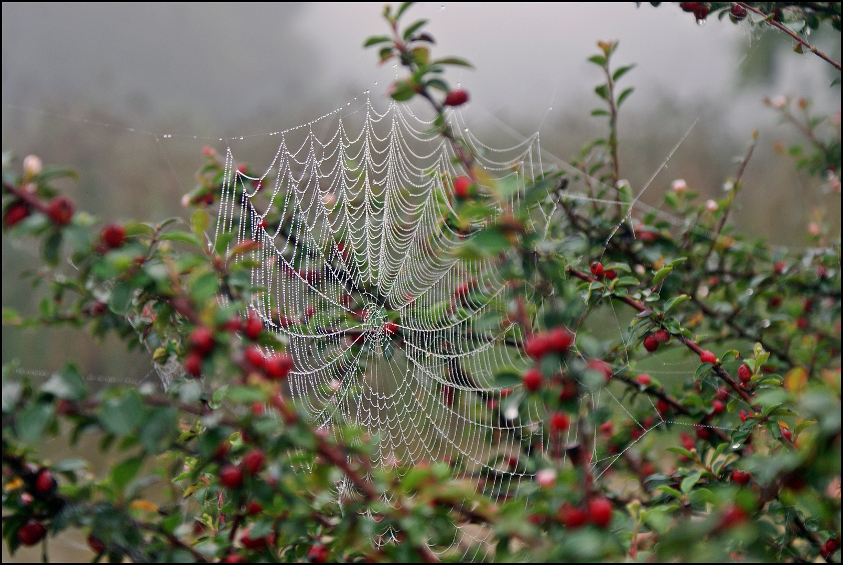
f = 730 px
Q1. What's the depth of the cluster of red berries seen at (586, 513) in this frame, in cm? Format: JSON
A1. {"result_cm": 27.7}

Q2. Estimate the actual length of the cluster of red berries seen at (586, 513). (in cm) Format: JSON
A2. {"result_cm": 2.0}

